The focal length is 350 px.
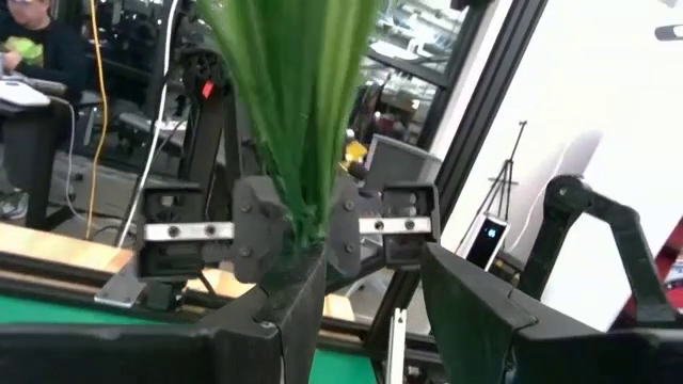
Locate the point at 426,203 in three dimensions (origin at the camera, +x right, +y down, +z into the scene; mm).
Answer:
(54, 5, 228)

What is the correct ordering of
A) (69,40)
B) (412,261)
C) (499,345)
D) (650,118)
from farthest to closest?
1. (650,118)
2. (69,40)
3. (412,261)
4. (499,345)

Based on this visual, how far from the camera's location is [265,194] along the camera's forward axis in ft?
0.591

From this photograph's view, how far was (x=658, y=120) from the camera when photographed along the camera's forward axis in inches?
98.16

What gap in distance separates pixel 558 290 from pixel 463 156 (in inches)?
113.93

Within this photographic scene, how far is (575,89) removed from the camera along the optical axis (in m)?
2.818

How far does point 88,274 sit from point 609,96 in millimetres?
3445

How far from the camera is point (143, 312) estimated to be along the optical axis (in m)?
0.510

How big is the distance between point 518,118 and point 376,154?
1.566 metres

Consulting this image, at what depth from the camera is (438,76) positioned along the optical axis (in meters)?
3.366

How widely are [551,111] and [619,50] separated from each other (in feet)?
1.999

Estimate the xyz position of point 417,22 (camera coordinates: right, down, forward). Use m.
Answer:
(0.691, -1.634, 3.249)

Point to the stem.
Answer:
(302,117)

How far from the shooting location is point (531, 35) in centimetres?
48.8

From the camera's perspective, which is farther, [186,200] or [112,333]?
[186,200]

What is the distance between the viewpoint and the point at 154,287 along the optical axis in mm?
524

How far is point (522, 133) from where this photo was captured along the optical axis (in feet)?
10.376

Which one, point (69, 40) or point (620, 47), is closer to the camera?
point (69, 40)
